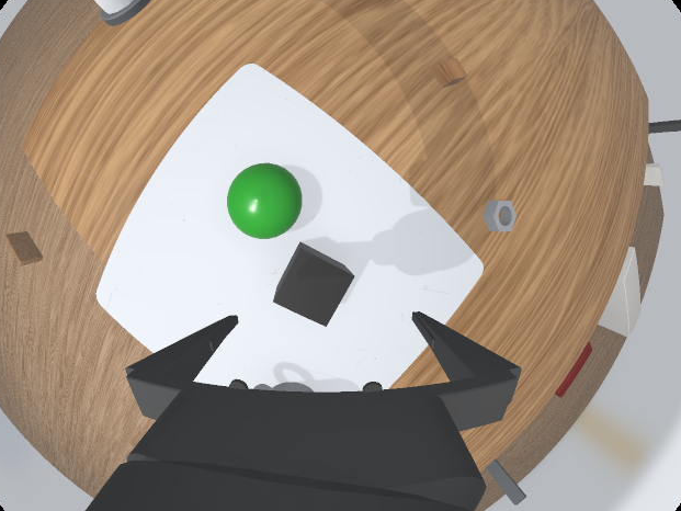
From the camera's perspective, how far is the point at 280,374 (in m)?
0.282

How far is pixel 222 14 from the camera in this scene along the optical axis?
200mm

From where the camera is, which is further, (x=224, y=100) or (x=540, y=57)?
(x=540, y=57)

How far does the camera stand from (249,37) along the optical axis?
21.4cm

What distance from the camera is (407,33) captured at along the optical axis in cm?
24.1

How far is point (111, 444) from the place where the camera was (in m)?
1.112

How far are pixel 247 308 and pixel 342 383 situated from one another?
14.8 cm

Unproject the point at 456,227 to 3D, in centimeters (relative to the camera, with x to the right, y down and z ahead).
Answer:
(13.8, -3.3, 28.9)

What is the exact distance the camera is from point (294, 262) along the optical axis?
0.212 m

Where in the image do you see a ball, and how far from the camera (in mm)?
[264, 201], 187 mm

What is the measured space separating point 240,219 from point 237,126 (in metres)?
0.115

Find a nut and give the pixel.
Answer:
(506,215)

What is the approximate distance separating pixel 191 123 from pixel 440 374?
0.439 m

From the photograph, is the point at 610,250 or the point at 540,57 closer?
the point at 540,57

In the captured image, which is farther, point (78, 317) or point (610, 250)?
point (78, 317)

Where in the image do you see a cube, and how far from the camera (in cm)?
[313, 284], 21.8 cm

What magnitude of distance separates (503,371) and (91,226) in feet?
1.285

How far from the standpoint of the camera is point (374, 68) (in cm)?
24.4

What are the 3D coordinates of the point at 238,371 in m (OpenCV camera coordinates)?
(-0.121, 0.137, 0.273)

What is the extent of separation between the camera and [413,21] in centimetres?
23.8
